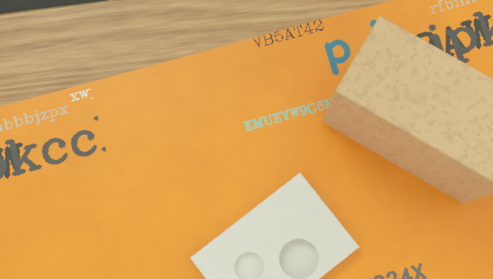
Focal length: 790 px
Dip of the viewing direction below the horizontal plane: 80°
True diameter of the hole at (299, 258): 0.028 meters
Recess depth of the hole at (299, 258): 0.007 meters
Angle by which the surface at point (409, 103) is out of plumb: 90°
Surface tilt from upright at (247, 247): 90°
